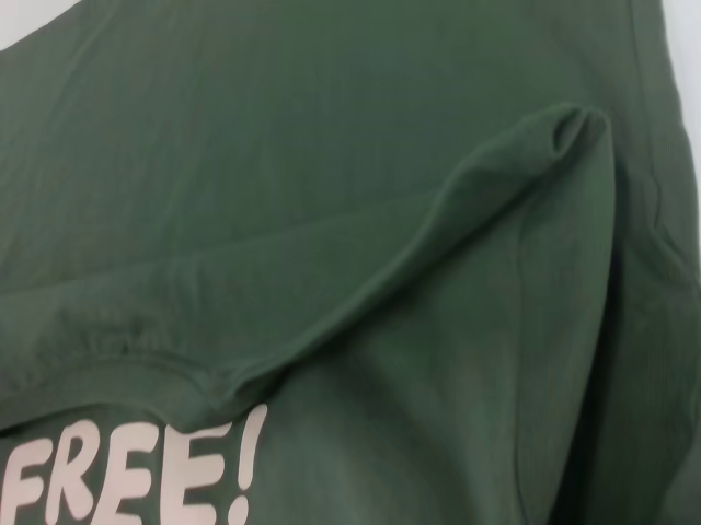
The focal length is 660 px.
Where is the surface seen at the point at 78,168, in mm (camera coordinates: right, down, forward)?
(-178, -61, 428)

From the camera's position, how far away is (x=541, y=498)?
8.34 inches

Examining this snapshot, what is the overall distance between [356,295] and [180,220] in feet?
0.42

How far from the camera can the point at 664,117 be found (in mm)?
245

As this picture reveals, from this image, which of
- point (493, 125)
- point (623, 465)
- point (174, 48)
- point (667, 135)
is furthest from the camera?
point (174, 48)

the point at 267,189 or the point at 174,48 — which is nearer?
the point at 267,189

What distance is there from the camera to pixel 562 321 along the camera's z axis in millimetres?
229

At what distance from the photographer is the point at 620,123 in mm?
251

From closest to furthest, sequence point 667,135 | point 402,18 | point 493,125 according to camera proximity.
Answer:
point 667,135 < point 493,125 < point 402,18

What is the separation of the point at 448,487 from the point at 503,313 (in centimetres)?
6.4

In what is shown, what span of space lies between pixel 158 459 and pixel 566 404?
0.19 m

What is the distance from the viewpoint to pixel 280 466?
0.27 metres

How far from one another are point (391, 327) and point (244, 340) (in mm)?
76

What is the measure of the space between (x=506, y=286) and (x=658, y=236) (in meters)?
0.05

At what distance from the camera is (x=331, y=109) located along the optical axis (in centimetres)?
33.2

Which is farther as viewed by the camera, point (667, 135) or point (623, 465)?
point (667, 135)

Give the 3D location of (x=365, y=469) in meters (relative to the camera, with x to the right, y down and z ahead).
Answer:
(0.003, 0.078, 0.252)

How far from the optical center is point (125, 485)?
31.0cm

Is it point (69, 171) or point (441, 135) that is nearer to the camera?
point (441, 135)

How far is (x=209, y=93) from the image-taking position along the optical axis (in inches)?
15.23

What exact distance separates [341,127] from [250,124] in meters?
0.06

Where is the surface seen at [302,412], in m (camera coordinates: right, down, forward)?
(-0.022, 0.062, 0.275)

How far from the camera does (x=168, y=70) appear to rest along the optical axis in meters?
0.42
